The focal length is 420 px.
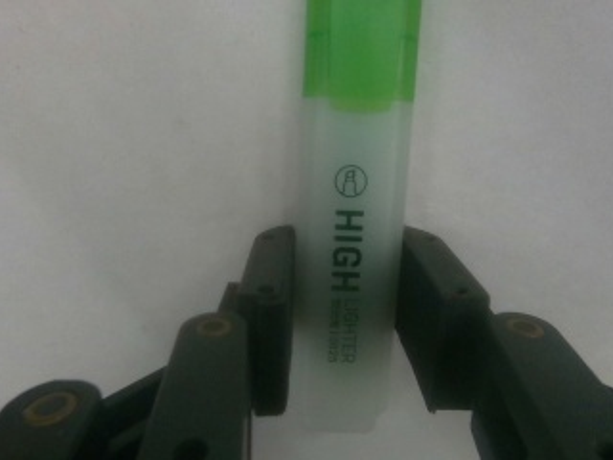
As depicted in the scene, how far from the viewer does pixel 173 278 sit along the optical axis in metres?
0.114

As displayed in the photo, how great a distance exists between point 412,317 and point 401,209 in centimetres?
2.2

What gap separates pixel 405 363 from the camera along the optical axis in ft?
0.361

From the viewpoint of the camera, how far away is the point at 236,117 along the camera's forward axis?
104 millimetres

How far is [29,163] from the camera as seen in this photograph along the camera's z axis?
0.353ft

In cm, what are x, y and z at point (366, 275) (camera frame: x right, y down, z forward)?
(1.2, 0.9, 8.6)

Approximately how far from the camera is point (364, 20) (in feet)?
0.244

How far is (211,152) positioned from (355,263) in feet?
0.158

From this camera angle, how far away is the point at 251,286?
2.89 inches

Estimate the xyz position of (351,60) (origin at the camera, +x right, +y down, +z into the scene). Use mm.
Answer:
(8, -31, 76)

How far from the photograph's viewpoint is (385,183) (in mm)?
82

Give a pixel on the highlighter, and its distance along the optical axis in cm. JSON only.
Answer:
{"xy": [357, 221], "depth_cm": 8.3}

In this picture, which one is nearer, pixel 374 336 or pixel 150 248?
pixel 374 336

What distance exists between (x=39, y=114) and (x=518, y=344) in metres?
0.118

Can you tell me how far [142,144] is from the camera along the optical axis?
0.106m

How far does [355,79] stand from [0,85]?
0.090 meters
